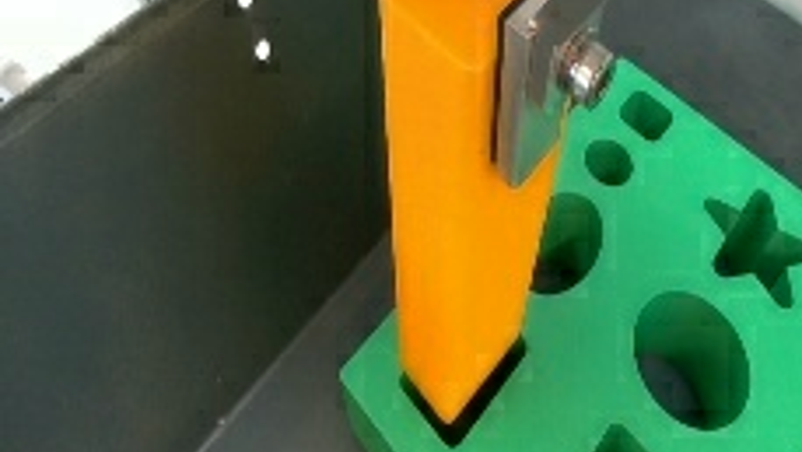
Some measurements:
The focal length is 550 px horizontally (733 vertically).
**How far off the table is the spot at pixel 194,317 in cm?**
5.0

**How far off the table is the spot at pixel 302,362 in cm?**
0.0

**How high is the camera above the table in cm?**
27.6

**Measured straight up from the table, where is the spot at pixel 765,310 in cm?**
5.0

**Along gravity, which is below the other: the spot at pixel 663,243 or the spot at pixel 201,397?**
spot at pixel 201,397

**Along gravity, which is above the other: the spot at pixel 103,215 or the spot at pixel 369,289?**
spot at pixel 103,215

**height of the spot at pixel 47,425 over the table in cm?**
6.2

